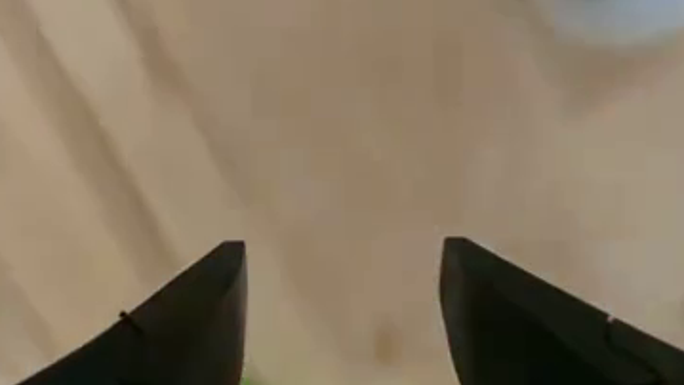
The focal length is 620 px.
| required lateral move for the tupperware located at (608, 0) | right |
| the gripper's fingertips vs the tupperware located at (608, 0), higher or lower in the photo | lower |
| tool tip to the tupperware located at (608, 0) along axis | 14.9 cm |
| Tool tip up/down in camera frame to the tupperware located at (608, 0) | up |
